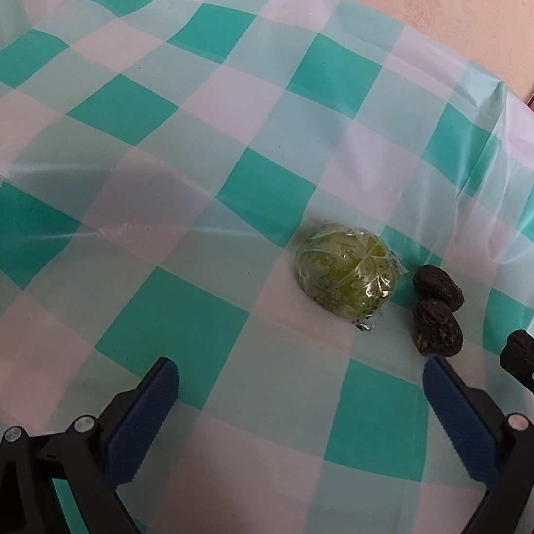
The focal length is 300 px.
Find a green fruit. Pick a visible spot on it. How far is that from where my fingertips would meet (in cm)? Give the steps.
Where the fingertips would meet: pixel (301, 354), depth ≈ 13.1 cm
Green fruit: pixel (347, 269), depth ≈ 16.0 cm
Ahead = object depth - fingertip depth = 16.0 - 13.1 = 2.9 cm
Right of the fingertips ≈ 2.5 cm
Down from the fingertips ≈ -3.8 cm
Total distance = √(ahead² + right² + down²) = √(2.9² + 2.5² + (-3.8)²) = 5.4 cm
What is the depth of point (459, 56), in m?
0.167
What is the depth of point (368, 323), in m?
0.173
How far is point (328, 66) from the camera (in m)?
0.185
